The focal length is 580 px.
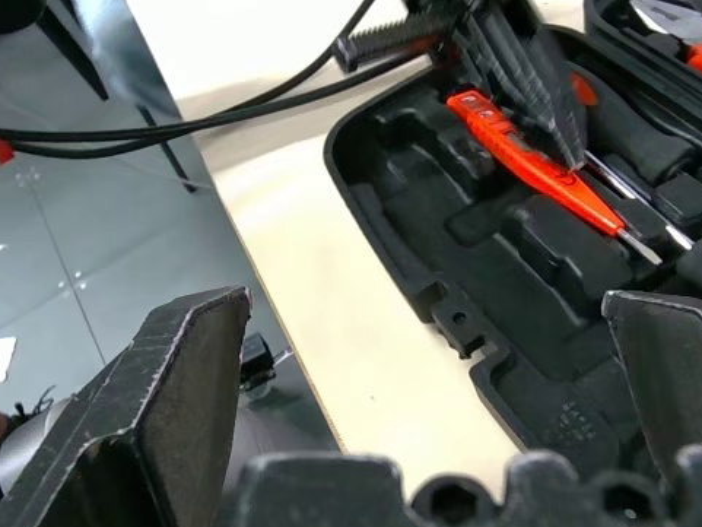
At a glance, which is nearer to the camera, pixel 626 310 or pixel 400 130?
pixel 626 310

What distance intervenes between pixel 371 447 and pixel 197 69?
0.888 feet

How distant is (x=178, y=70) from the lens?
37.4 cm

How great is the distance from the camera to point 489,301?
0.209 m

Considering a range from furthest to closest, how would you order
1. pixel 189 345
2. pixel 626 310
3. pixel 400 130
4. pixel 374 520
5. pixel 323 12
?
pixel 323 12 > pixel 400 130 > pixel 626 310 > pixel 189 345 > pixel 374 520

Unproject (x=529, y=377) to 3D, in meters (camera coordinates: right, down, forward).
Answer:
(0.057, 0.036, 0.180)

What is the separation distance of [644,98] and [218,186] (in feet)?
0.664

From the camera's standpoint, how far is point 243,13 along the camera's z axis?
1.308 feet

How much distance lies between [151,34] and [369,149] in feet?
0.756

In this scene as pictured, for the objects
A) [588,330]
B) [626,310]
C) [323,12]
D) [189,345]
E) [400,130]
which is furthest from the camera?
[323,12]

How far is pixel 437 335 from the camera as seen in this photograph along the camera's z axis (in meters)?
0.214

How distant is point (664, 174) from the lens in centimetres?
21.6

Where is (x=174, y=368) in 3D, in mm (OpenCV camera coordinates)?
(-20, 12, 68)

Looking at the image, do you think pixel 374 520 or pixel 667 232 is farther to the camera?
pixel 667 232

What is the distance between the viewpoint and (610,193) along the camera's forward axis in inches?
8.60

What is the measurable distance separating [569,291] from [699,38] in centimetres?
14.3

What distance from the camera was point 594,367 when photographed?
18.2 cm

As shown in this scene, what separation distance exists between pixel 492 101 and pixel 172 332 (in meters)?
0.210

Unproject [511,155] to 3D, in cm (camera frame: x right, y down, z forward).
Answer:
(6.5, -4.4, 23.1)

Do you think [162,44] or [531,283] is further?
[162,44]

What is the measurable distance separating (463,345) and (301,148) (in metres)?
0.154

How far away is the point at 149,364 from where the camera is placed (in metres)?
0.067

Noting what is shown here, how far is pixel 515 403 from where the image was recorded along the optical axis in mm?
175
